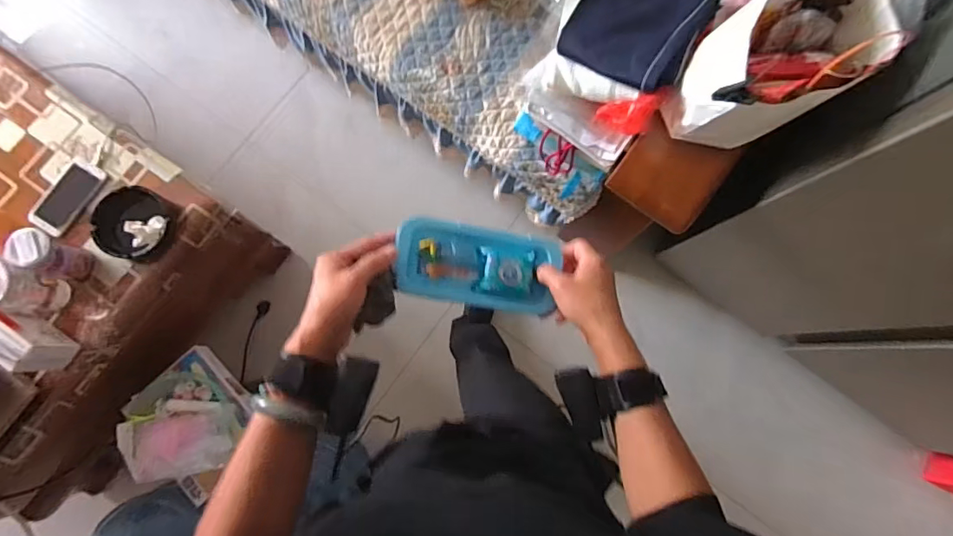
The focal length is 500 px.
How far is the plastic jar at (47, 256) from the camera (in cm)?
88.9
